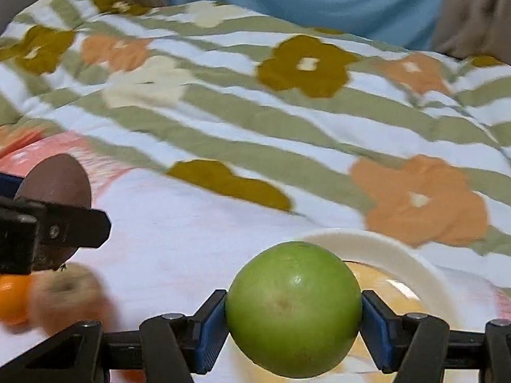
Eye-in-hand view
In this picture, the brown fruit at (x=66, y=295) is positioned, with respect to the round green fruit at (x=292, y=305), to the left.
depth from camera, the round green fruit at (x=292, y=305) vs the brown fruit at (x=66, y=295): closer
